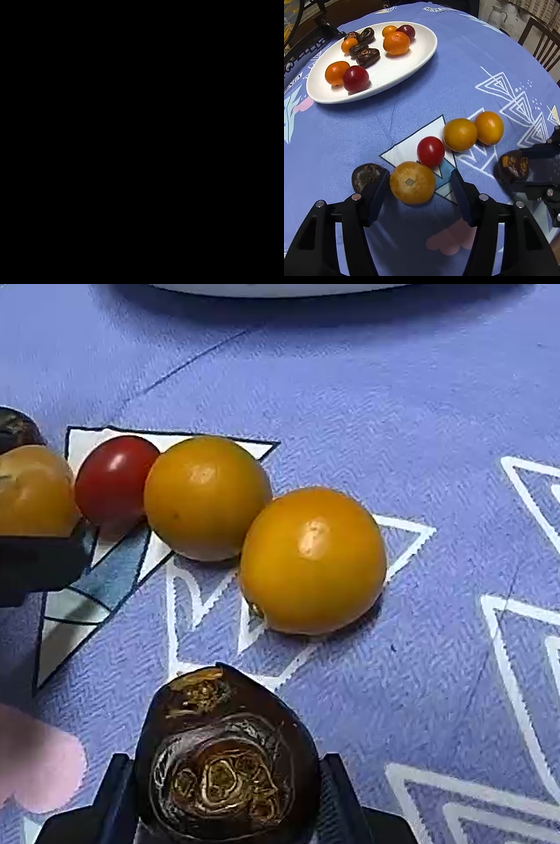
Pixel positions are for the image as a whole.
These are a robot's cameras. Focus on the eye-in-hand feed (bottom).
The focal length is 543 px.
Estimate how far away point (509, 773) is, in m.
0.118
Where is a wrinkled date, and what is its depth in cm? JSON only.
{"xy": [226, 773], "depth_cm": 11.0}
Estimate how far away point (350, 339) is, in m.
0.186
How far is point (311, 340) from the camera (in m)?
0.191
